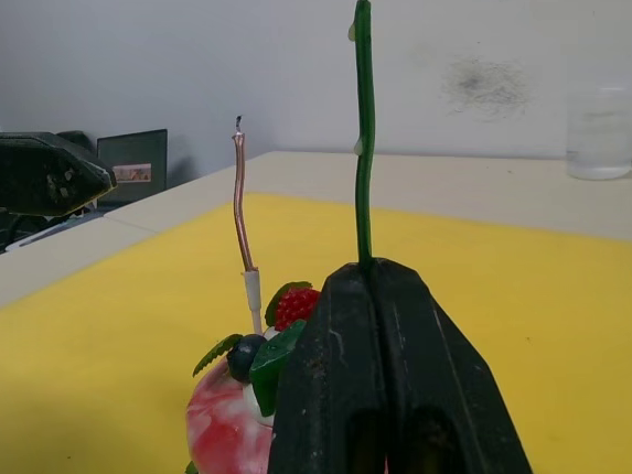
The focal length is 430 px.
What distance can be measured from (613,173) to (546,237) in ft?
0.67

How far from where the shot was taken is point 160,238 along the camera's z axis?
50.2cm

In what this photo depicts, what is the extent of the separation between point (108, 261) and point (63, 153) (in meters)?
0.36

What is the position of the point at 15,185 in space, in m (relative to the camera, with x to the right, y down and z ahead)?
(-0.102, -0.017, 0.148)

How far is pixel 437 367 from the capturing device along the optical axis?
6.2 cm

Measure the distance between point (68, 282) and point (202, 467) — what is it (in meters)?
0.37

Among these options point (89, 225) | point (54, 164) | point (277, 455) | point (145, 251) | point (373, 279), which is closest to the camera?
point (277, 455)

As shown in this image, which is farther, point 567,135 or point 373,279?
point 567,135

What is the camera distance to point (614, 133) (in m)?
0.47

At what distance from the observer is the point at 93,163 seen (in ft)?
0.46

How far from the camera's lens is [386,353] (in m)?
0.07

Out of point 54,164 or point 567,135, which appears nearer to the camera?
point 54,164

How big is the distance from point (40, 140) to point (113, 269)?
1.078ft

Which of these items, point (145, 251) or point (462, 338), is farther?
point (145, 251)

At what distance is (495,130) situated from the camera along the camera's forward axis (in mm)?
627

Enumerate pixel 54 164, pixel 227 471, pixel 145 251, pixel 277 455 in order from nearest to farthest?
1. pixel 277 455
2. pixel 227 471
3. pixel 54 164
4. pixel 145 251

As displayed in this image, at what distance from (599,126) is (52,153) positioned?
0.55 metres

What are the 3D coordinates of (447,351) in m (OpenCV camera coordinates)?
(0.020, 0.017, 0.065)

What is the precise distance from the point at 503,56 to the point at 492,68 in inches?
0.85

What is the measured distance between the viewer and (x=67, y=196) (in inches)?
5.64

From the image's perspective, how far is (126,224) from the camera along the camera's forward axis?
2.016ft

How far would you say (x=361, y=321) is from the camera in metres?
0.07

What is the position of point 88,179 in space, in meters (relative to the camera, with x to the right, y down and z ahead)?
(-0.073, -0.019, 0.139)
